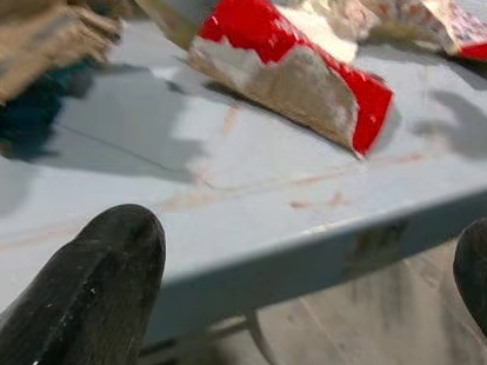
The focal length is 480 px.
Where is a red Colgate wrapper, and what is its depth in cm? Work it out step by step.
Location: (246, 46)
Endpoints: (210, 16), (379, 132)
Span in the image = sqrt((379 - 210)^2 + (132 - 16)^2) = 205 px
Actual span ≈ 11.1 cm
Depth = focal length * actual span / span in the image = 480 * 11.1 / 205 = 26.0 cm
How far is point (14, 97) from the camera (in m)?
0.185
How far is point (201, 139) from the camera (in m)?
0.233
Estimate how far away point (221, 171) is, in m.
0.218
